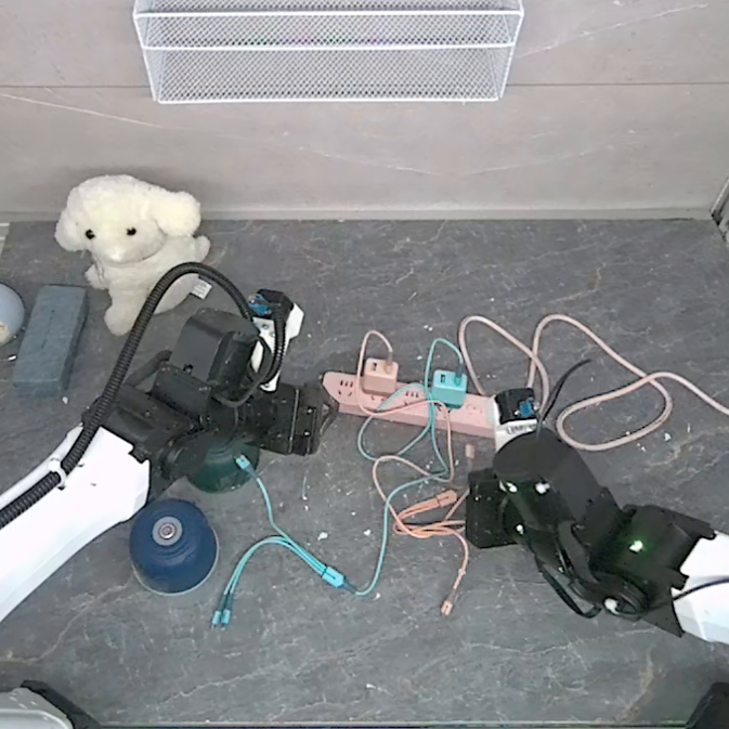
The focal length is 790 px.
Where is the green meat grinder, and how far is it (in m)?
(213, 468), 0.846 m
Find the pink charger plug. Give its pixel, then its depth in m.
(380, 376), 0.968 m
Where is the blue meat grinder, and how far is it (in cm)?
(172, 547), 78.7 cm
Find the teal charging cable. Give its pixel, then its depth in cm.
(333, 577), 86.8 cm
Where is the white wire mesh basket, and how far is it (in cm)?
(250, 42), 95.6 cm
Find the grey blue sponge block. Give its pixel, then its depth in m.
(52, 327), 1.064 m
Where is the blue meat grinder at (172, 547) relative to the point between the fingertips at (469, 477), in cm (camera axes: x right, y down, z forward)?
-30.7, 5.6, -5.8
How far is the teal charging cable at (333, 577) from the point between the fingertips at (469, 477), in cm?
18.8
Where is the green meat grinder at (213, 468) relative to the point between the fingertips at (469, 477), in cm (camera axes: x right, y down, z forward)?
-27.4, -0.9, 0.2
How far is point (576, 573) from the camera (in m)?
0.612
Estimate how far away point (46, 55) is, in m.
1.050
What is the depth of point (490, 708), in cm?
79.6
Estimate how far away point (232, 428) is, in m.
0.684
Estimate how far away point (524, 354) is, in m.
1.064
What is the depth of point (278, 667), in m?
0.822
